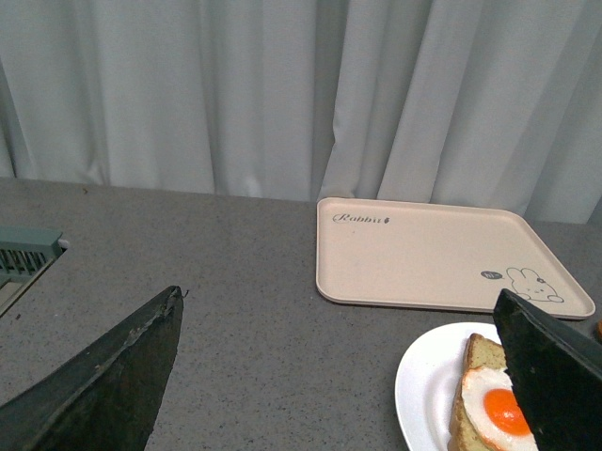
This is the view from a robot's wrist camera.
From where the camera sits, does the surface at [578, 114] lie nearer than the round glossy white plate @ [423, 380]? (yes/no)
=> No
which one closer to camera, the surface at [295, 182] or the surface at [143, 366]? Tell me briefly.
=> The surface at [143, 366] is in front.
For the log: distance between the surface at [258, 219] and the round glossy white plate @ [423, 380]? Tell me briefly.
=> Straight line: 373 mm.
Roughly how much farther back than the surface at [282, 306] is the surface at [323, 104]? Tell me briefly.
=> About 142 mm further away.
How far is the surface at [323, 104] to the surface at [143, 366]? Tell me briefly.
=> Looks like 592 mm.
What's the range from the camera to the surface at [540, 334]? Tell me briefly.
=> Roughly 80 mm from the viewpoint.
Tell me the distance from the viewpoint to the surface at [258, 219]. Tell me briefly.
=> That's 644 mm.
